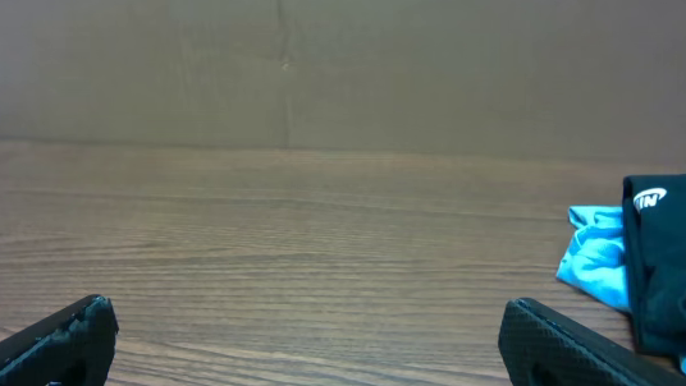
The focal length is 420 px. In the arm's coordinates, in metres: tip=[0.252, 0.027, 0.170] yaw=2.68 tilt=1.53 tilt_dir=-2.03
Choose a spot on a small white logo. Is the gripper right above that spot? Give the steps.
Small white logo: at (648, 198)
Where the gripper would land: below the picture
Gap right in the picture ≈ 0.284 m
Gap up in the picture ≈ 0.231 m
Picture right, in the arm's axes = (cos(yaw), sin(yaw)) = (cos(2.68), sin(2.68)) = (-0.895, 0.445)
Picture up, in the arm's axes = (-sin(yaw), cos(yaw)) = (-0.445, -0.895)
Move = gap right · picture right + gap up · picture up = 0.284 · (-0.895, 0.445) + 0.231 · (-0.445, -0.895) = (-0.357, -0.080) m
Target = tip + move = (0.252, 0.027) + (-0.357, -0.080) = (-0.105, -0.053) m
Distance to move = √((-0.357)² + (-0.080)²) = 0.366 m
Lined up (within 0.02 m)? 0.366 ≥ 0.02, so no
